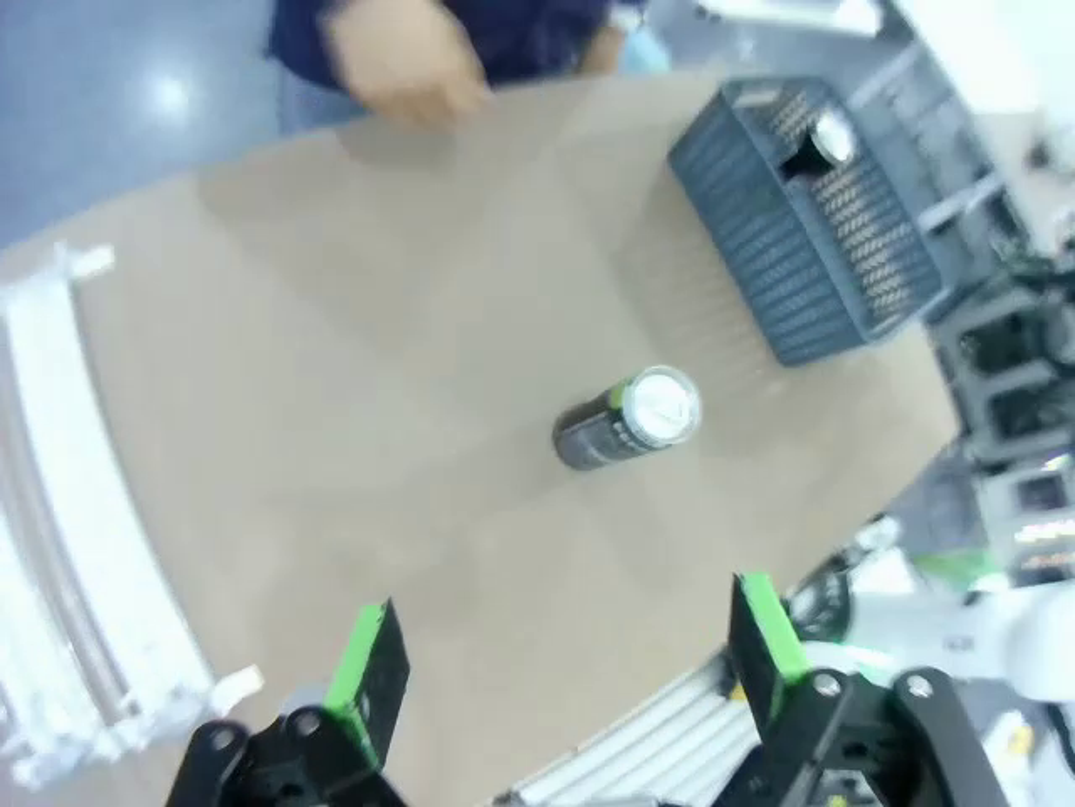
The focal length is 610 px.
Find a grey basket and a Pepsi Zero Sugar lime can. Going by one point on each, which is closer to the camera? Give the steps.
Grey basket: at (845, 264), depth ≈ 69.3 cm
Pepsi Zero Sugar lime can: at (650, 411), depth ≈ 40.2 cm
Depths: 40.2 < 69.3
Answer: Pepsi Zero Sugar lime can
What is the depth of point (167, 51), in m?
1.217
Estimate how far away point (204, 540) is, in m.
0.399
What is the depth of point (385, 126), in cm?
52.0
